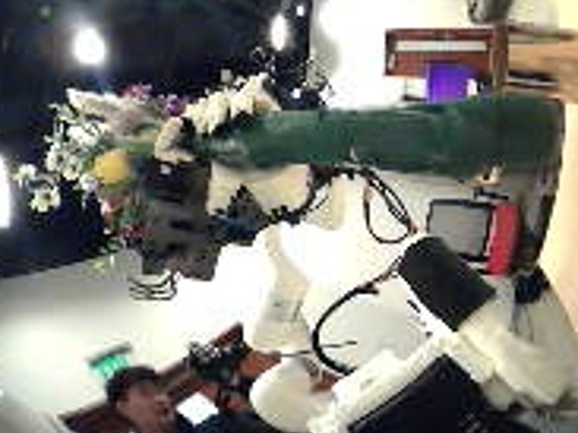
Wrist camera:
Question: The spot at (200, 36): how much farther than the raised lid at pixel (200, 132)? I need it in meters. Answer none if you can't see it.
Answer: none

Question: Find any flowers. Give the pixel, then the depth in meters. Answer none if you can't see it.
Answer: (112, 165), 0.21 m

